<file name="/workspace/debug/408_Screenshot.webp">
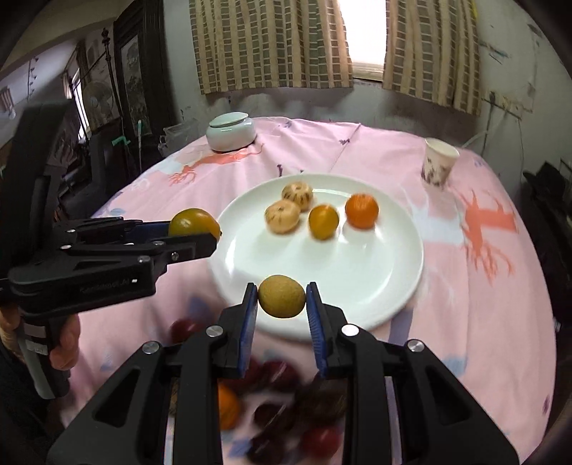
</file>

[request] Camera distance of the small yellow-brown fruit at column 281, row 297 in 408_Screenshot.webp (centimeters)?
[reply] 11.6 centimeters
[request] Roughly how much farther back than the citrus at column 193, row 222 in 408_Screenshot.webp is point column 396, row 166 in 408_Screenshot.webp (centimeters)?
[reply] 24.3 centimeters
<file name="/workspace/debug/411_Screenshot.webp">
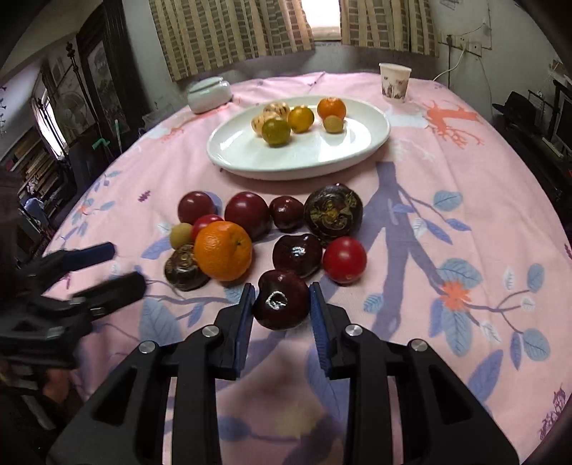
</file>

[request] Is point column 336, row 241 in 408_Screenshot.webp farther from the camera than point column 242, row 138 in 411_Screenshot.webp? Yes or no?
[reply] no
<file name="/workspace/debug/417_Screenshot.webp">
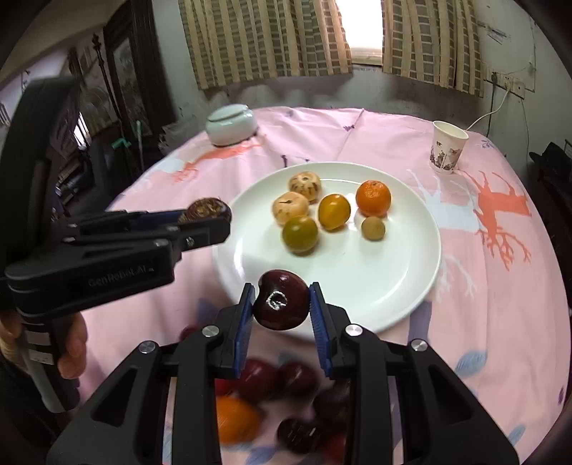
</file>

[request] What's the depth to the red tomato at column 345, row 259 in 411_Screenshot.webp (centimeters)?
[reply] 13.7 centimeters
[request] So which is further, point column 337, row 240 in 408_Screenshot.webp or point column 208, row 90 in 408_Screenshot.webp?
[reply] point column 208, row 90 in 408_Screenshot.webp
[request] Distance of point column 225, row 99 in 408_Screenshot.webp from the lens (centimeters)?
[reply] 118.6 centimeters
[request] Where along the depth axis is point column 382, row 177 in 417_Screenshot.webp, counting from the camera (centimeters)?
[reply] 28.0 centimeters
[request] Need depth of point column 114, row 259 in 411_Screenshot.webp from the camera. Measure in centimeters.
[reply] 20.9 centimeters
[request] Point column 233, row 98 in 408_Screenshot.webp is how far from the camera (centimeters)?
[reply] 116.5 centimeters
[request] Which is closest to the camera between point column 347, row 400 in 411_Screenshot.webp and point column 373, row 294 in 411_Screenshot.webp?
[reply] point column 347, row 400 in 411_Screenshot.webp
